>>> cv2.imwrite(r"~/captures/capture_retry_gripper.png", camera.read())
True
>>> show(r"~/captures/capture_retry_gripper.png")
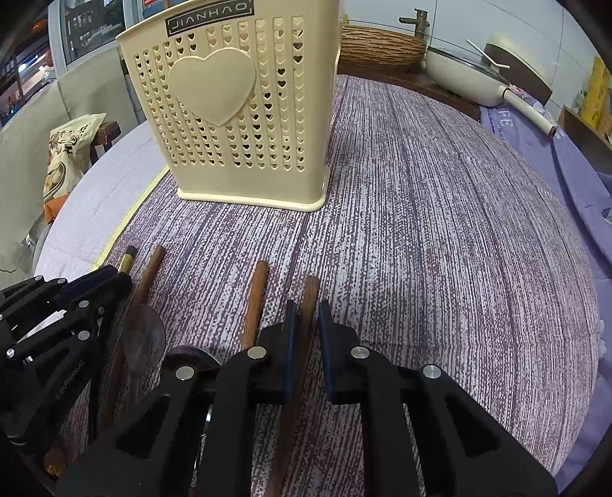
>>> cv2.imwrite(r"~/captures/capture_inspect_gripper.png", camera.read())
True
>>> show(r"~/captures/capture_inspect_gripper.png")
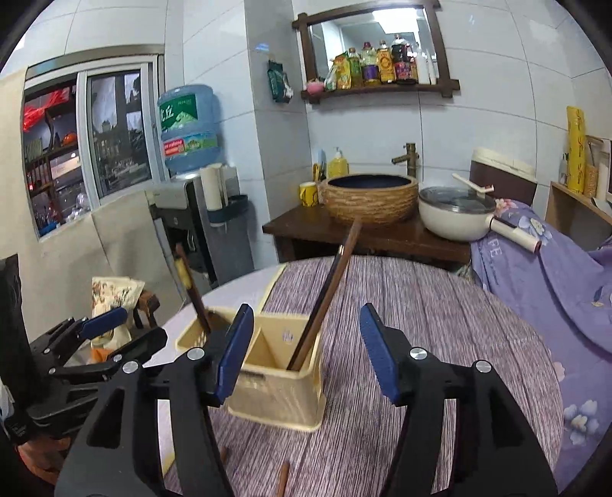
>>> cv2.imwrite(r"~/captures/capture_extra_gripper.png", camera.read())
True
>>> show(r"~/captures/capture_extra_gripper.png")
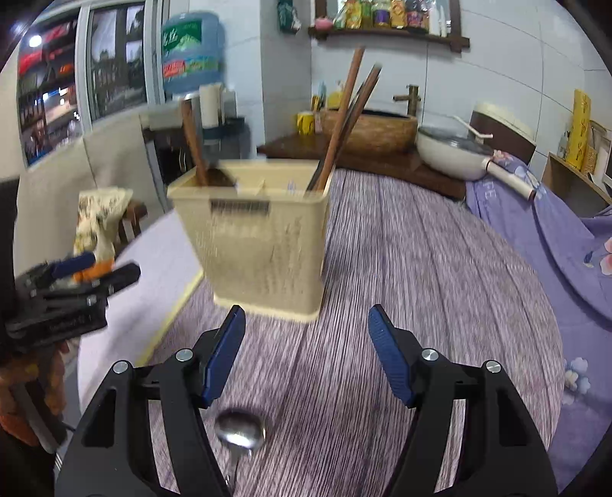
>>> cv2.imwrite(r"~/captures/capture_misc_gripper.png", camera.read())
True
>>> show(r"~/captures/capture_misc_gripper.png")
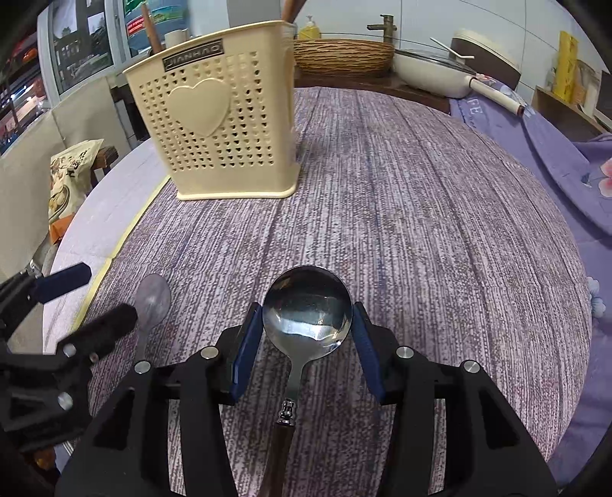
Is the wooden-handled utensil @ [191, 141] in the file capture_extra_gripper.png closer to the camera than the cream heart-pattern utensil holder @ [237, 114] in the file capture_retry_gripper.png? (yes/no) No
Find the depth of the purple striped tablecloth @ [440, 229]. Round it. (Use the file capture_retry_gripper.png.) 17 cm
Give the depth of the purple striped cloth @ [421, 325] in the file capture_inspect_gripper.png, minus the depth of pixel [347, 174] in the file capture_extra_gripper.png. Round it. -22 cm
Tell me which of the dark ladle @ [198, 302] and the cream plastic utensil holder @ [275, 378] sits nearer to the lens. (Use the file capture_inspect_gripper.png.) The cream plastic utensil holder
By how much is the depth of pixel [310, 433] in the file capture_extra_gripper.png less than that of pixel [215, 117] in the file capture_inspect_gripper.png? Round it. 75 cm
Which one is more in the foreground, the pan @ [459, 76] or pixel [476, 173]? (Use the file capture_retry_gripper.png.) Pixel [476, 173]
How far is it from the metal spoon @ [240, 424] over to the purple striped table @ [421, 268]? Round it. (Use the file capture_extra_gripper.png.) 31 cm
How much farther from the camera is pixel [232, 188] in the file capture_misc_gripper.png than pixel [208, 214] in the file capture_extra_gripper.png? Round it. 3 cm
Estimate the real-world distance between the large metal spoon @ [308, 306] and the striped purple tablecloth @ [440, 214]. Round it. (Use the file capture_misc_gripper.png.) 16 cm
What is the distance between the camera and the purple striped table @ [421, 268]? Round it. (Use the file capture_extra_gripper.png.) 32 cm
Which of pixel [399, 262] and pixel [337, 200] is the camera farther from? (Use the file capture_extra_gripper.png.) Pixel [337, 200]
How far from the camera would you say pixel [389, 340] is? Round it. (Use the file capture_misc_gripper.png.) 9 cm
